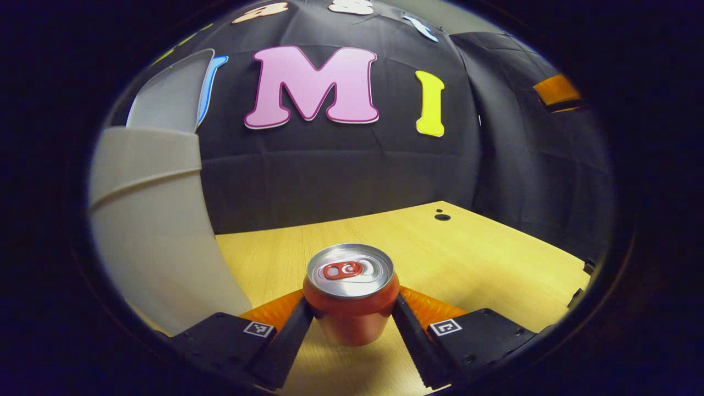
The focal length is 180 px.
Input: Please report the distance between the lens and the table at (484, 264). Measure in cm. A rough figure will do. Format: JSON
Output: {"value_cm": 29}
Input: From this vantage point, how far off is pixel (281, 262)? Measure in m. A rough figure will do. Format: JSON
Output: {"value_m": 0.35}
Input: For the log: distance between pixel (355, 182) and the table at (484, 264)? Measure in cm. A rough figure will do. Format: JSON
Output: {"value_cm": 43}
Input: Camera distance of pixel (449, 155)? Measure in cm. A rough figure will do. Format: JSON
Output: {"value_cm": 61}
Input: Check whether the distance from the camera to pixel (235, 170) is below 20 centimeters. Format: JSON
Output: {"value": false}
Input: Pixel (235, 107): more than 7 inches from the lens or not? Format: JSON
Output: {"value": true}
